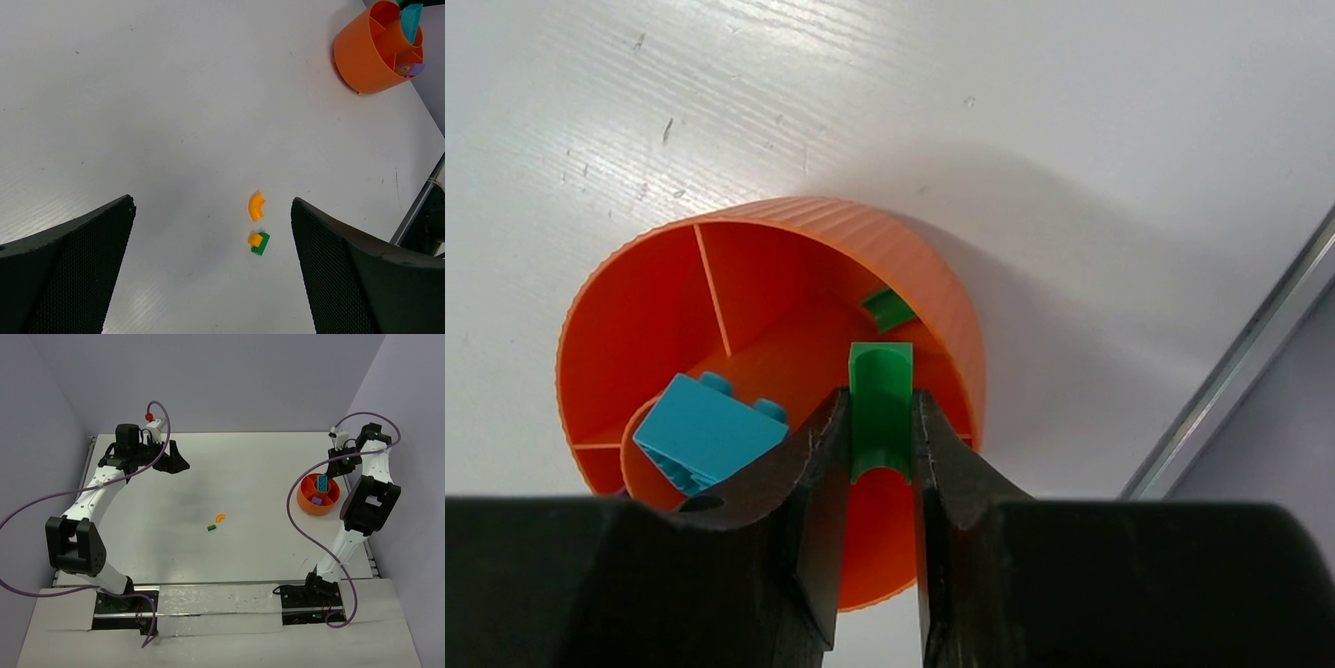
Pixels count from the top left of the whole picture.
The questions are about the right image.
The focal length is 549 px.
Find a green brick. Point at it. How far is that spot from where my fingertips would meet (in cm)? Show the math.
Where the fingertips would meet: at (881, 399), depth ≈ 14.9 cm
Green brick: at (880, 390), depth ≈ 14.1 cm
Forward = object depth - fingertip depth = 14.1 - 14.9 = -0.8 cm
Right of the fingertips ≈ 0.0 cm
Down from the fingertips ≈ -0.3 cm
Straight-line distance = sqrt(forward^2 + right^2 + down^2) = sqrt((-0.8)^2 + 0.0^2 + (-0.3)^2) = 0.9 cm
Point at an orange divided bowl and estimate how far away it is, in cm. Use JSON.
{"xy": [939, 299], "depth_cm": 17.6}
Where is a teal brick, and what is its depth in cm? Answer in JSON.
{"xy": [709, 430], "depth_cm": 13.0}
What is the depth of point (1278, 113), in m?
0.197
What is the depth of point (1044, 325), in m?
0.242
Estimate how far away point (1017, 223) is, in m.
0.229
